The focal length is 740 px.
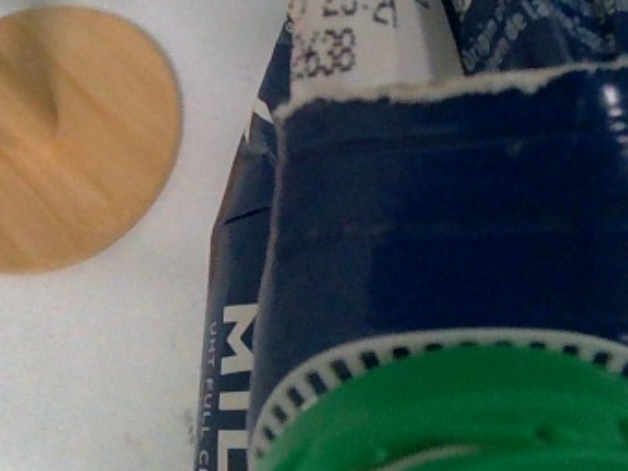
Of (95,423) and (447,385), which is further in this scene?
(95,423)

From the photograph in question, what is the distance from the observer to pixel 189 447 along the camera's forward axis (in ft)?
0.926

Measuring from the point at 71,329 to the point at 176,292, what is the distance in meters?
0.044

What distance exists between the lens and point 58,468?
0.930 ft

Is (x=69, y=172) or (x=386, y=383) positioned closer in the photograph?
(x=386, y=383)

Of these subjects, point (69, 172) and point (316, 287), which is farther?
point (69, 172)

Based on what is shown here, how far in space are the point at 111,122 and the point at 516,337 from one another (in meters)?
0.281

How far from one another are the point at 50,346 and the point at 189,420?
0.065m

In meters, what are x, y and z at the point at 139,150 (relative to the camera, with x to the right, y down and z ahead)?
(-0.073, -0.036, 0.309)

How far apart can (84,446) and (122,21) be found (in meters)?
0.182

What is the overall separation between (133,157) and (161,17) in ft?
0.256

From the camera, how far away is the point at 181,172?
0.317m

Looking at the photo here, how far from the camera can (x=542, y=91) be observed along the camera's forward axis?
0.178ft

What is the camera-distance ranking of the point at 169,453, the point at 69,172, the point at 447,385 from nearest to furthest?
the point at 447,385
the point at 169,453
the point at 69,172

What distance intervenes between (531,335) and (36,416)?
0.891ft

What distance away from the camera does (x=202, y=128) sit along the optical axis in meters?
0.323

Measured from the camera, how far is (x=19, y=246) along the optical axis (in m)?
0.300

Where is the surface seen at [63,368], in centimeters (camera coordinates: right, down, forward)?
(-9.9, 5.2, 29.5)

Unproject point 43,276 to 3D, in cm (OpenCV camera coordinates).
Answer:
(-11.2, 1.7, 30.8)

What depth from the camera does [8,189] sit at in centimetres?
30.7

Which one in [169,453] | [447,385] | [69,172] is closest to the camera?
[447,385]

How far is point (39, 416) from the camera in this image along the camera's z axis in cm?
29.0

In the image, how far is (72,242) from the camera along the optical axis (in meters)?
0.299
